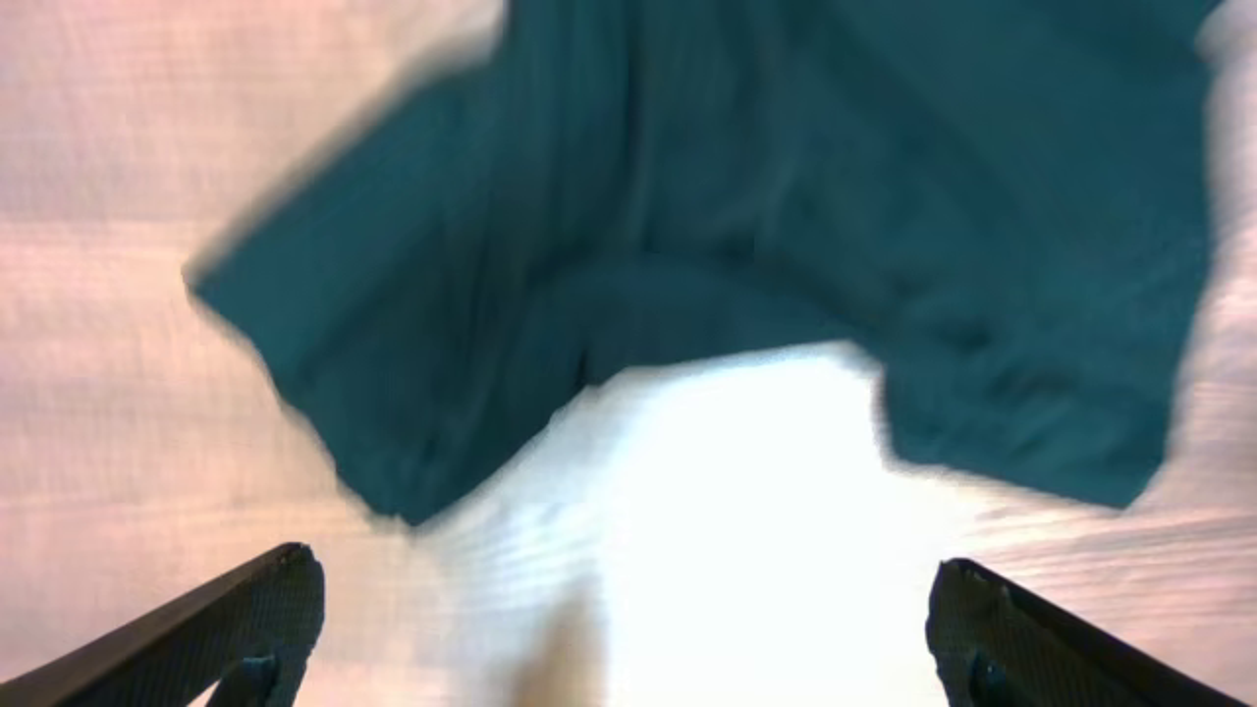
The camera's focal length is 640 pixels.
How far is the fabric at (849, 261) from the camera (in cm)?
32.3
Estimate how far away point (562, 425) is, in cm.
35.8
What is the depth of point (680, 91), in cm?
29.1
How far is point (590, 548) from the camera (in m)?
0.381
